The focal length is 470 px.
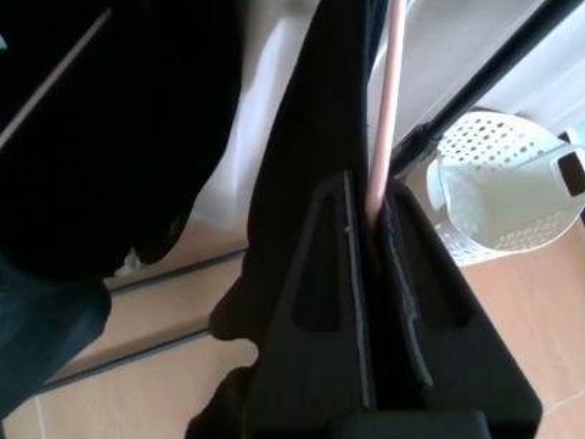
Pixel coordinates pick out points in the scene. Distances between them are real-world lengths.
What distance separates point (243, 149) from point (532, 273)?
1127 mm

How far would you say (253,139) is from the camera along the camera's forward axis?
0.77m

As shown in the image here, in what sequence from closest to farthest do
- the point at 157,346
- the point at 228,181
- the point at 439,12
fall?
the point at 439,12 → the point at 228,181 → the point at 157,346

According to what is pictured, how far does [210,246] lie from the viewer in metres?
1.28

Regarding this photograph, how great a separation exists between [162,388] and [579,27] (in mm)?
1166

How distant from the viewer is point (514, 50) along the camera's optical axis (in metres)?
0.34

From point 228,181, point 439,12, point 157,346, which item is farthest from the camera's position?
point 157,346

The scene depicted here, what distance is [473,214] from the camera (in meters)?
1.44

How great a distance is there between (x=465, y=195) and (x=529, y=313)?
0.42 metres

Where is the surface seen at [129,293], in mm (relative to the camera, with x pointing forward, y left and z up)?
(1208, 410, -186)

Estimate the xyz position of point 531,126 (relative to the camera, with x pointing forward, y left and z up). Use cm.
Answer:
(119.5, -64.3, 25.0)

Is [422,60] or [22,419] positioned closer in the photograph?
[422,60]

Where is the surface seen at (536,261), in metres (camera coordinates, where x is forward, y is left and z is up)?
(1.472, -0.808, -0.140)

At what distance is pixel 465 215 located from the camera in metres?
1.43

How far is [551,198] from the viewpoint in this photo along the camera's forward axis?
123.8 cm

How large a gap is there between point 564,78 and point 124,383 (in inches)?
49.31

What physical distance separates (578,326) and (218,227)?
46.20 inches

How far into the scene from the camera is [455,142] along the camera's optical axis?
1.31 metres

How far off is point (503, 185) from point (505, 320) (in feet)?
1.36

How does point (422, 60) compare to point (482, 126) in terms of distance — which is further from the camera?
point (482, 126)

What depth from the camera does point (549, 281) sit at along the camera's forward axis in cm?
145.8

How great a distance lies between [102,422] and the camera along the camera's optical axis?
1101 mm

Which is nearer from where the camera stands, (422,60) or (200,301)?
(422,60)
